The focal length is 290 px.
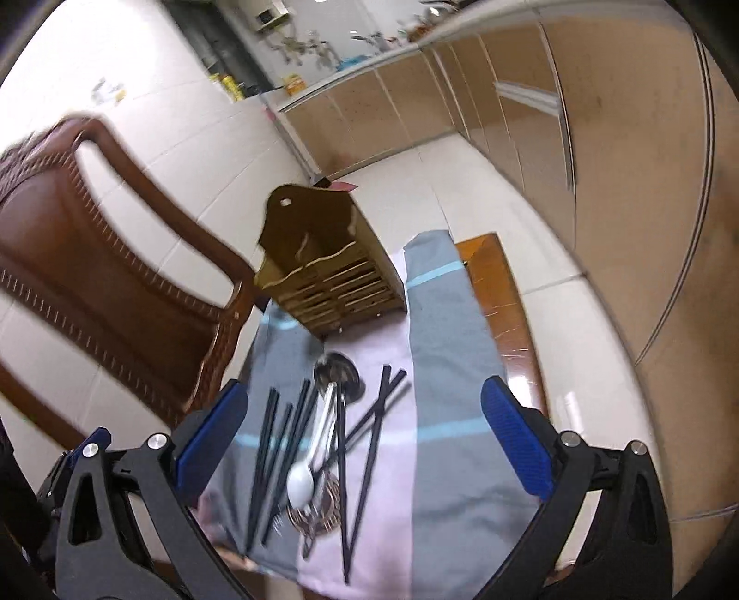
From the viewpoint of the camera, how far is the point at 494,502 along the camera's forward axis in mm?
168

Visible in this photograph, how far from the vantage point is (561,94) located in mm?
381

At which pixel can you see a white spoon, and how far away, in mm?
(302,484), 254 mm

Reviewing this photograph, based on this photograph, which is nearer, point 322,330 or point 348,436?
point 348,436

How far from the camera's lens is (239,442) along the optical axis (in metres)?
0.34

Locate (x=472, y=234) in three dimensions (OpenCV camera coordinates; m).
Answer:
(0.417, -0.260, 1.047)

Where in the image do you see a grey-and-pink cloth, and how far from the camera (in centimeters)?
[444,369], 27.7 centimeters

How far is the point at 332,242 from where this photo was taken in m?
0.35

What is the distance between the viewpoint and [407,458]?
23.6 centimetres

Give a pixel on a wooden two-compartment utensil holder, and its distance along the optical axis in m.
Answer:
[333, 282], 0.327 m

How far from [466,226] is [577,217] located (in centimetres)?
53.0

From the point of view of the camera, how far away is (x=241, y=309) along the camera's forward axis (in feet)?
1.42

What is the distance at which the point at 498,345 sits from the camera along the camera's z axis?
271 millimetres

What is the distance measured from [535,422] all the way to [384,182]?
1.85 meters

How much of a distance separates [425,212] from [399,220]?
133mm

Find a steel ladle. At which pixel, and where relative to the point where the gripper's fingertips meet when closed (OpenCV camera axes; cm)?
(339,369), offset (-3.2, 4.2, 18.5)

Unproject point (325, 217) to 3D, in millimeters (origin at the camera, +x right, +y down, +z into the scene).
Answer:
(-49, -99, 330)

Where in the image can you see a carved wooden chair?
(92, 259)

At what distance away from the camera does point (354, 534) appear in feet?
0.65

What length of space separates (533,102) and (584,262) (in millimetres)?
470

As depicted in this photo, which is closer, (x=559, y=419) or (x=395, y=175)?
(x=559, y=419)

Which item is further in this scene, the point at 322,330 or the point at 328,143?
the point at 328,143
